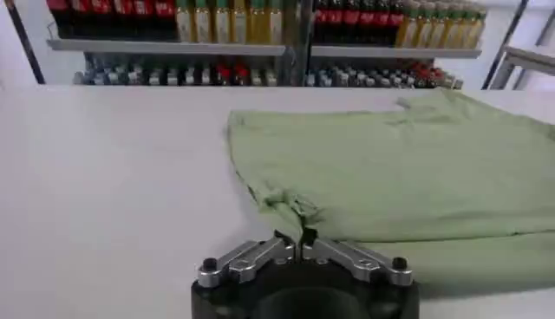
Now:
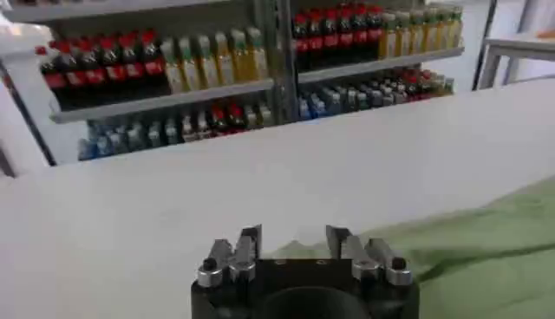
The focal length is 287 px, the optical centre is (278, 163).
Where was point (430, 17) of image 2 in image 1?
[454, 13]
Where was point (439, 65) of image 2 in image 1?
[451, 65]
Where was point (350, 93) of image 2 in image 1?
[359, 76]
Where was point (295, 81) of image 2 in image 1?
[307, 53]
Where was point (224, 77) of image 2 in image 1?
[235, 34]
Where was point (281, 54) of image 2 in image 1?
[298, 21]
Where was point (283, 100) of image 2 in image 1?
[291, 70]
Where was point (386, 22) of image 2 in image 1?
[410, 8]
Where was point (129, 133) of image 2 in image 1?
[129, 75]
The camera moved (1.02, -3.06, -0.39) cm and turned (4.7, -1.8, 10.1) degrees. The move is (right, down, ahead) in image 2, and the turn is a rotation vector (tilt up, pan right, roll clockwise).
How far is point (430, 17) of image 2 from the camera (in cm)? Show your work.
Match in image 1: (454, 13)
Lens distortion: small
Corrected for the turn = (454, 13) rotated by (-4.7, 1.8, -10.1) degrees = (432, 11)
Shift in y = 11 - 17 = -6 px, too small to triangulate
Depth ~ 132.9 cm
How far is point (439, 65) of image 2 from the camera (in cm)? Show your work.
Match in image 1: (451, 65)
Lens distortion: small
Corrected for the turn = (451, 65) rotated by (-4.7, 1.8, -10.1) degrees = (441, 60)
Shift in y = 60 - 65 = -5 px, too small to triangulate
Depth ~ 210.7 cm
